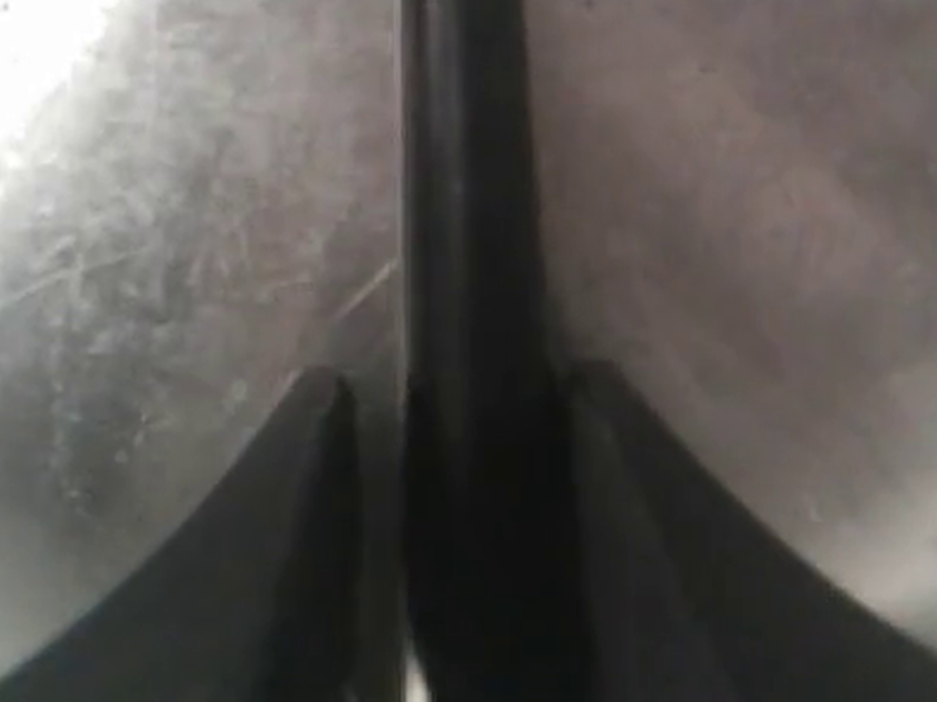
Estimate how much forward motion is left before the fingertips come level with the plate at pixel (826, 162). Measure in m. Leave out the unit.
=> 0.017
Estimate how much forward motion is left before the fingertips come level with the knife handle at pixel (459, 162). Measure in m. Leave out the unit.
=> 0.019
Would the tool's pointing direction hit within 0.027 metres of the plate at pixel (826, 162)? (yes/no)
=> No.
